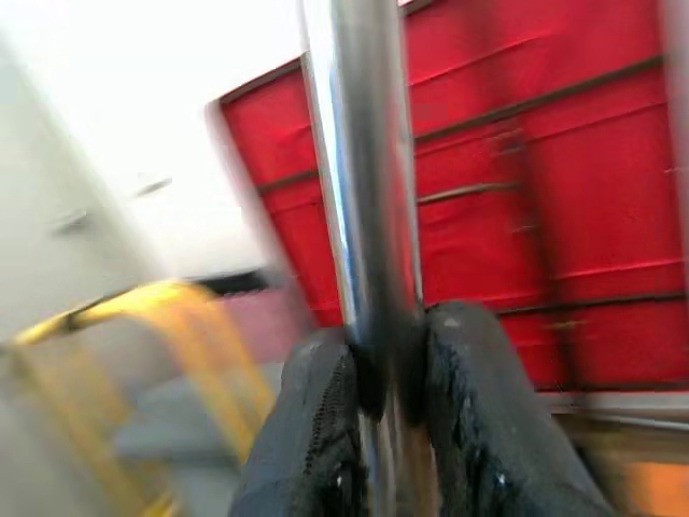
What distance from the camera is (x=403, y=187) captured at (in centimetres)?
7.9

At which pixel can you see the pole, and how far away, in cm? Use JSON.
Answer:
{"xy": [360, 183], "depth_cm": 7.8}

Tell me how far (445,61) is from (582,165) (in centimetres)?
33.2

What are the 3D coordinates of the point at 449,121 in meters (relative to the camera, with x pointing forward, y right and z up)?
(0.871, 0.210, 0.262)

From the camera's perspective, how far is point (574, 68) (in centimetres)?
79.4

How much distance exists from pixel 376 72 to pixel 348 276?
1.45 inches

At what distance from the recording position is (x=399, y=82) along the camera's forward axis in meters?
0.077

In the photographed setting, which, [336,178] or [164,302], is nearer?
[336,178]

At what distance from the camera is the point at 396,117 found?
0.253 ft

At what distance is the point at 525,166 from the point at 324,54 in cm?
88.7

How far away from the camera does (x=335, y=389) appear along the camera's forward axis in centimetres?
7.3

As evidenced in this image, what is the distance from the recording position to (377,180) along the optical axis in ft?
0.255

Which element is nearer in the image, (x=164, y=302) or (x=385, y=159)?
(x=385, y=159)

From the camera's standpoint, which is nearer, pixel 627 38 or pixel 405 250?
pixel 405 250

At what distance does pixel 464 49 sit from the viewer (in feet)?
2.659

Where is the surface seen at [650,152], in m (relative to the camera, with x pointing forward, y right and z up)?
(0.813, 0.571, 0.187)

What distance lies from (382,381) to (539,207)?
90.6cm

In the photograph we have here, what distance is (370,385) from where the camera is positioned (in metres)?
0.090
